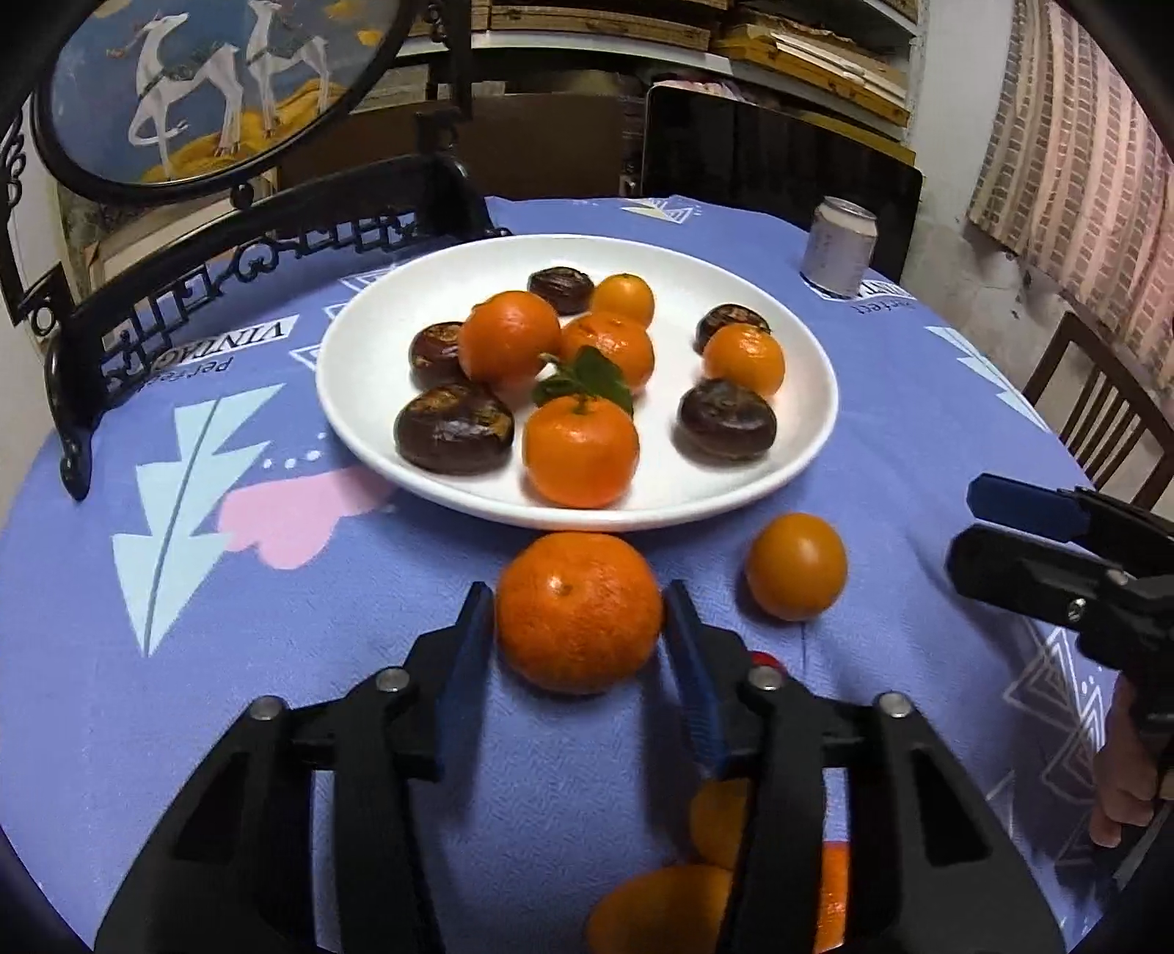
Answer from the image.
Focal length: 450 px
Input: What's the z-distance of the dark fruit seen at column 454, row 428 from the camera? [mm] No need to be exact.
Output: 156
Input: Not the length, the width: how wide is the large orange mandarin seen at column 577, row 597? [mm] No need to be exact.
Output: 42
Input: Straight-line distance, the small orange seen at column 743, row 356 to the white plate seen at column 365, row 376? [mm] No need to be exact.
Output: 176
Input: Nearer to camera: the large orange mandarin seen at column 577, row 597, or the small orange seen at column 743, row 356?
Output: large orange mandarin
